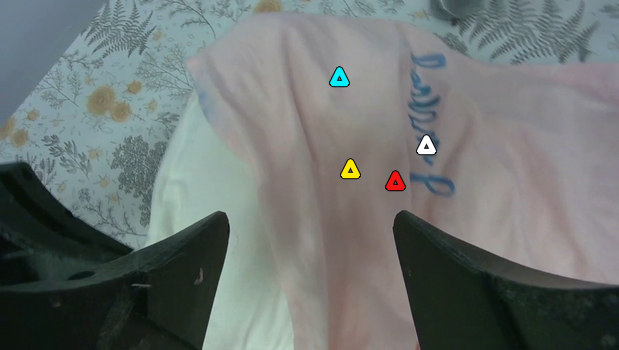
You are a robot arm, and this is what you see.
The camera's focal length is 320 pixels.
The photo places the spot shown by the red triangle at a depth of 21.0 cm.
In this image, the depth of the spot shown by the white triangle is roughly 23.7 cm.
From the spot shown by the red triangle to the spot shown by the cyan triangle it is 7.7 cm.
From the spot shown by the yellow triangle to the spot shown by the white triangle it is 7.2 cm.
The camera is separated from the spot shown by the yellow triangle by 20.5 cm.
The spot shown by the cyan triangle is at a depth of 19.8 cm.
